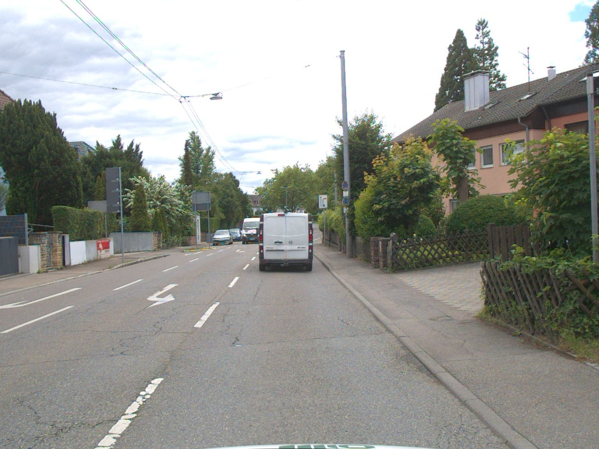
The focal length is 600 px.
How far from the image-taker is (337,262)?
2369 cm

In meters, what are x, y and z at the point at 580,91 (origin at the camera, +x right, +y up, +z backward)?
(13.15, 5.95, -28.37)

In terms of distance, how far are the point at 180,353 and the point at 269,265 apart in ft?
42.3

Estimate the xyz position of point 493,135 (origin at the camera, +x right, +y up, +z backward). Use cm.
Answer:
(1027, 452, -3210)

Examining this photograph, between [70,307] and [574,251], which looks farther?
[70,307]

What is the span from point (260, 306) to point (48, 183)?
20831 millimetres

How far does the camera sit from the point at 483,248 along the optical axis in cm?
1764

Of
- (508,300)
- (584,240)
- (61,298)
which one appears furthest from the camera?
(61,298)

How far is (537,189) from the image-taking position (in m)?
7.97

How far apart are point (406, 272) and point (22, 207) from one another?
19.9m

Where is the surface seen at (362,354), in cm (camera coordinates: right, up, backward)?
(76, -150, -732)

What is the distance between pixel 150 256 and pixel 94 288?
17.4m

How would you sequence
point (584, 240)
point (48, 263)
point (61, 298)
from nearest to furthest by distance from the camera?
point (584, 240) → point (61, 298) → point (48, 263)

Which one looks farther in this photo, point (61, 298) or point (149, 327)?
point (61, 298)

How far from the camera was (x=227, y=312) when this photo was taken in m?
10.7

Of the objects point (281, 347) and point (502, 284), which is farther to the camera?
point (502, 284)

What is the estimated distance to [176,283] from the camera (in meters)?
16.3

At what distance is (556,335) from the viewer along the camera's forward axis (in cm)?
708

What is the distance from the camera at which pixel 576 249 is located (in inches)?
309

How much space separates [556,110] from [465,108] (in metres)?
8.17

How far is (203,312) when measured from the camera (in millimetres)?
10700

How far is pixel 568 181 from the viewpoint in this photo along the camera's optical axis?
7.70m

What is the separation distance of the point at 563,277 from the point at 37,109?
27.6m
